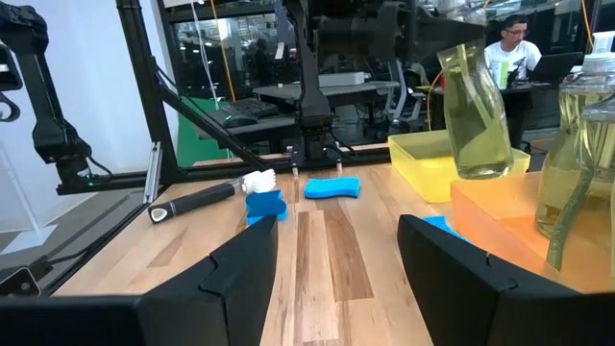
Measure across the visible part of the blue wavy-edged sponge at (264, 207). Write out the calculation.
Actual span ≈ 7.1 cm
Edges: (247, 210), (286, 204)
Apparent span = √((286 − 247)² + (210 − 204)²) = 39 px
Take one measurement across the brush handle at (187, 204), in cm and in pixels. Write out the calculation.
Actual span ≈ 16.5 cm
Edges: (150, 216), (235, 189)
Apparent span = √((235 − 150)² + (216 − 189)²) = 89 px
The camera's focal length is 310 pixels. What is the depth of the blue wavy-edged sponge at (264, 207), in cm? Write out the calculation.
Depth = focal length × actual span / apparent span = 310 × 7.1 / 39 = 56.4 cm
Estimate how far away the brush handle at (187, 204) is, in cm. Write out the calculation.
Depth = focal length × actual span / apparent span = 310 × 16.5 / 89 = 57.5 cm
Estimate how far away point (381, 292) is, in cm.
35.4
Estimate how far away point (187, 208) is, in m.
0.596
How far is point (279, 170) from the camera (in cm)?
77.2
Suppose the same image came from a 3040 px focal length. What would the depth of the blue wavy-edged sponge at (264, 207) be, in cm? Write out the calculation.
Depth = focal length × actual span / apparent span = 3040 × 7.1 / 39 = 553.4 cm
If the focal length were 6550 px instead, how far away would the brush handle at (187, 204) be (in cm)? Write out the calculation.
Depth = focal length × actual span / apparent span = 6550 × 16.5 / 89 = 1214.3 cm
